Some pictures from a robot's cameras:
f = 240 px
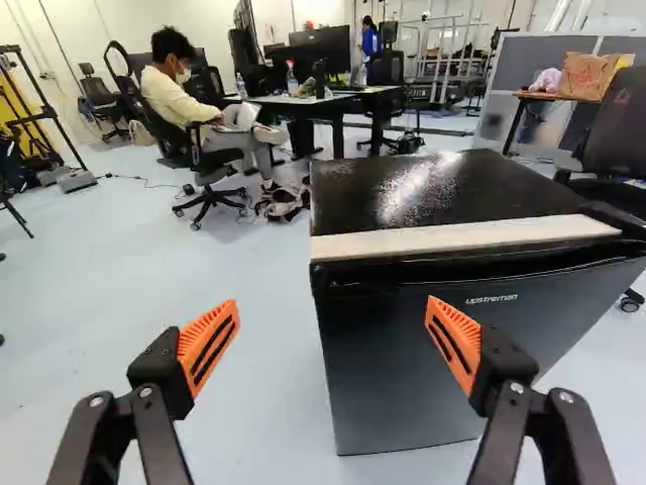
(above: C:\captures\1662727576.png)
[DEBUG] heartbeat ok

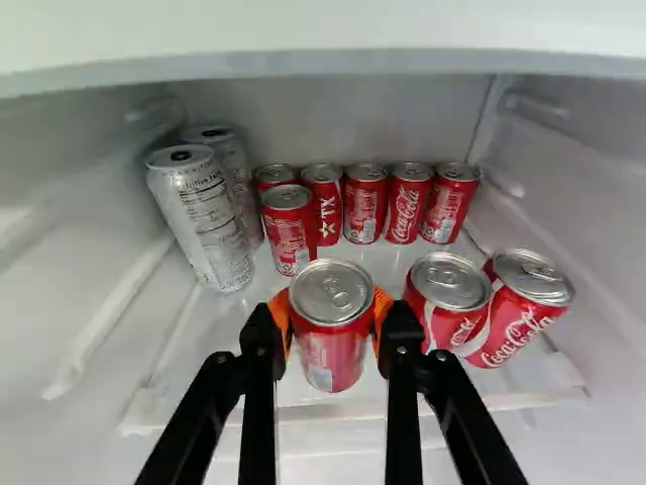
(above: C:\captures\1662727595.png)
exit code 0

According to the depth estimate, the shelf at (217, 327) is 0.27 meters from the camera.
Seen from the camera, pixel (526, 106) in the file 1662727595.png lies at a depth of 0.26 meters.
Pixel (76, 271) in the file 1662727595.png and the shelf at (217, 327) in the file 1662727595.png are 0.14 meters apart.
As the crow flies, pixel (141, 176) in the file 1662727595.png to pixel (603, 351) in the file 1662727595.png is 0.42 meters.
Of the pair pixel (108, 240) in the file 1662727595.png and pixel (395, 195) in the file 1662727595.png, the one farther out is pixel (395, 195) in the file 1662727595.png.
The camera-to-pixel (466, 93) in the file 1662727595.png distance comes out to 0.29 meters.
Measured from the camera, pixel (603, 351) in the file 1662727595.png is 0.19 meters away.
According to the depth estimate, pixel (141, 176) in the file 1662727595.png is 0.21 meters from the camera.
